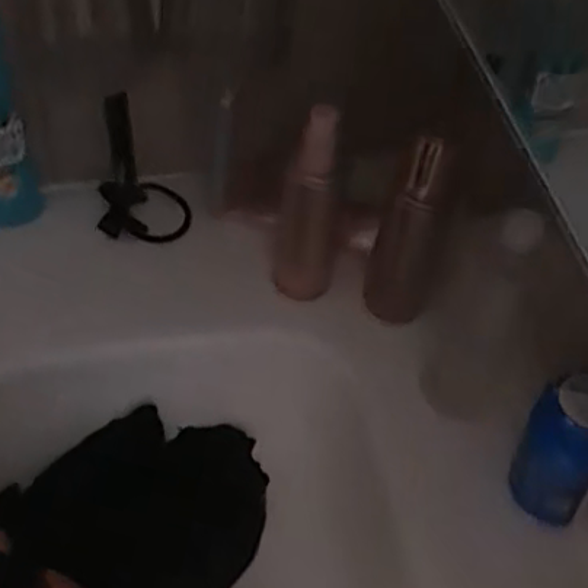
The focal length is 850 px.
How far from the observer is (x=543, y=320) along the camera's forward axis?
1.590ft

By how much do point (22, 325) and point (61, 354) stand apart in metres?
0.04

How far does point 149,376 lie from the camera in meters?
0.60

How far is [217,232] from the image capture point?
0.64 metres

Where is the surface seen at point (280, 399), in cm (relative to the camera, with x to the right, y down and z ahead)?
(-1.0, 7.4, 60.6)

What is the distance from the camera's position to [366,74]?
0.50 meters

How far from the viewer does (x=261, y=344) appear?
1.958 feet

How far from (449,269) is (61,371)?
0.911 ft

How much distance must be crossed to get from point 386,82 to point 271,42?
0.08 m

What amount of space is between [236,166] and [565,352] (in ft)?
1.02

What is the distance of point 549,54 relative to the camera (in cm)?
57.0

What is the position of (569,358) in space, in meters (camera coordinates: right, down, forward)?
(0.156, 0.036, 0.491)

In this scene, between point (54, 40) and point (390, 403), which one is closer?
point (54, 40)

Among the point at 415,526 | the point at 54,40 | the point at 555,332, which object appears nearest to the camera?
the point at 54,40

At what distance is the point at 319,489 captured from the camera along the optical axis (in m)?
0.61

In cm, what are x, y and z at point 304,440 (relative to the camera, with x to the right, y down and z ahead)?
(0.7, 10.3, 61.2)

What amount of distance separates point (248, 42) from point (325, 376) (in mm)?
235

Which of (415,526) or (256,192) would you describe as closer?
(415,526)

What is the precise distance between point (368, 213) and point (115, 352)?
207 mm

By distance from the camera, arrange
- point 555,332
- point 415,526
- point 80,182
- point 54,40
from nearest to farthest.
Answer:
point 54,40, point 555,332, point 415,526, point 80,182

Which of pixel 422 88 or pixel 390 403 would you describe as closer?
pixel 422 88

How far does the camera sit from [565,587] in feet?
1.71

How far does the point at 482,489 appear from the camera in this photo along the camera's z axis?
0.55m
